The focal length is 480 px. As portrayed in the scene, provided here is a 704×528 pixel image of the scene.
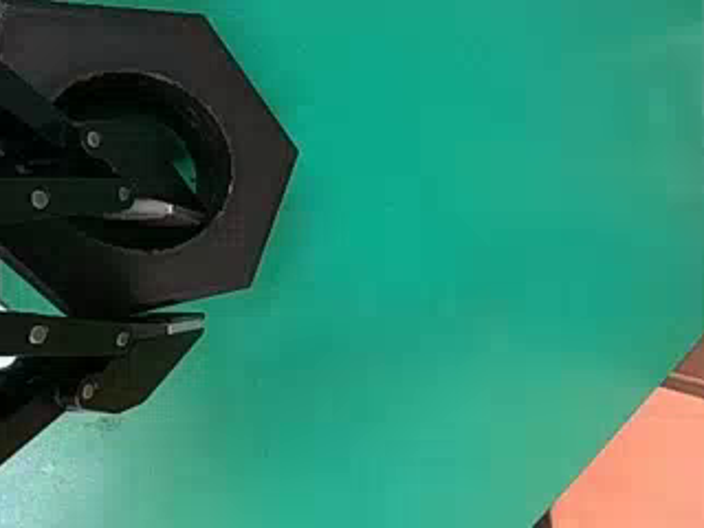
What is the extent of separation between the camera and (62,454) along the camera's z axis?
18.3 cm

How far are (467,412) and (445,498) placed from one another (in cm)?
5.3

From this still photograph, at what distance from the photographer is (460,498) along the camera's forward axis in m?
0.290

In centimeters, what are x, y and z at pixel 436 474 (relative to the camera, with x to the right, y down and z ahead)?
(5.1, 12.6, 27.9)

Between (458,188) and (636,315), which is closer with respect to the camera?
(458,188)

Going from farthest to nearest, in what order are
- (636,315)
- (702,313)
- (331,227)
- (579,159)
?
(702,313) > (636,315) > (579,159) > (331,227)

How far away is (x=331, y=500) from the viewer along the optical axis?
24.2cm

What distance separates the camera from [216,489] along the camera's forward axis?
212 mm

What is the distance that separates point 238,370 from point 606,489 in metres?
0.609

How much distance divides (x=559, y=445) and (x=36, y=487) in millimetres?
318

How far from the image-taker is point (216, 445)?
0.211 m

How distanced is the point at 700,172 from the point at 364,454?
1.376 feet

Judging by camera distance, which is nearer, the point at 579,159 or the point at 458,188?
the point at 458,188

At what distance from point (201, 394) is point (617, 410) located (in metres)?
0.340

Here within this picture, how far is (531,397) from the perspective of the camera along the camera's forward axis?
12.56 inches

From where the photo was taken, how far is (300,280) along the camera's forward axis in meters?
0.226

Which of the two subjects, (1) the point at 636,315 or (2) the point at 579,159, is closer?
(2) the point at 579,159

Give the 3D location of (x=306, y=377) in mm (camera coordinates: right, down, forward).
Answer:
(-21, 55, 231)

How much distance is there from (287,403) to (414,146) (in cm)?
14.7

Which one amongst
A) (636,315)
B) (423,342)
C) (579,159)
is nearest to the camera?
(423,342)

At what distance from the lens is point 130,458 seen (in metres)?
0.194

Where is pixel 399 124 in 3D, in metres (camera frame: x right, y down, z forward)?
(0.025, -0.073, 0.247)

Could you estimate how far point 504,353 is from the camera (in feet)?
0.990
